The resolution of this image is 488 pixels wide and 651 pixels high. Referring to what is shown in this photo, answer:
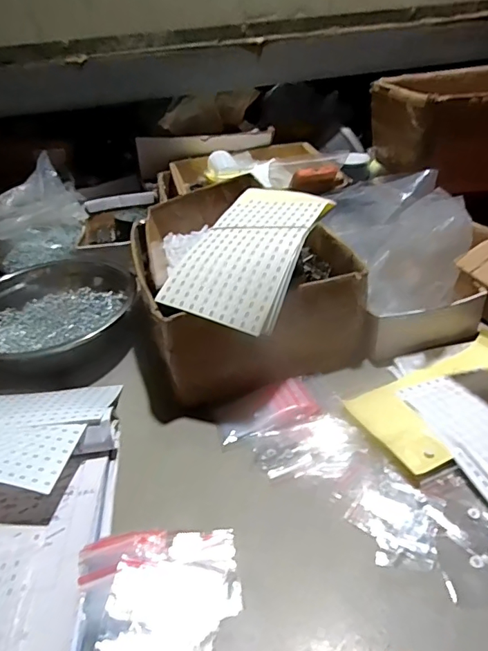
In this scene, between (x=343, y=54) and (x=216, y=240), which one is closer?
(x=216, y=240)

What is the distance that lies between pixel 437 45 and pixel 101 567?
3.718 ft

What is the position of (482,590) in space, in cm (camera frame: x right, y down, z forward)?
(18.9, 21.1, 38.2)

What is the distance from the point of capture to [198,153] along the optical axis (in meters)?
0.960

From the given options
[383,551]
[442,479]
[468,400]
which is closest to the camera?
[383,551]

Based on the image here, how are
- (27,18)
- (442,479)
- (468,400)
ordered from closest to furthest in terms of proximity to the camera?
(442,479) < (468,400) < (27,18)

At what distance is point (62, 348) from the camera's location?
0.611 metres

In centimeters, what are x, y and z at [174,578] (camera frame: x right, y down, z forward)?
(-5.8, 21.0, 39.9)

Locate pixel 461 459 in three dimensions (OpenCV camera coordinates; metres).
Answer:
(0.213, 0.132, 0.471)

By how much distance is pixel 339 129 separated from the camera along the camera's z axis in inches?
41.23

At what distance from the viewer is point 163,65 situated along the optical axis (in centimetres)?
87.9

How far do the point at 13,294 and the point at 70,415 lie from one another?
1.017ft

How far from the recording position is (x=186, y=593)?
39.2 centimetres

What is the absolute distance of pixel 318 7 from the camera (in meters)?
0.876

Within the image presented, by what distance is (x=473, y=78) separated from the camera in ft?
2.741

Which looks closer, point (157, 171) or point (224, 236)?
point (224, 236)

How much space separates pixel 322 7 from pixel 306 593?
938 millimetres

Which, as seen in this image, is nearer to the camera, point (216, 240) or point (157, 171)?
point (216, 240)

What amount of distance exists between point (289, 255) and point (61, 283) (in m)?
0.395

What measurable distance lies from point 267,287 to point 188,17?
606 millimetres

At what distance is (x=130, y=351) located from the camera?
2.241 ft

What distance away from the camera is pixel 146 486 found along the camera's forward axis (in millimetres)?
483

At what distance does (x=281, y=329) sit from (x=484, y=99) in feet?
1.433
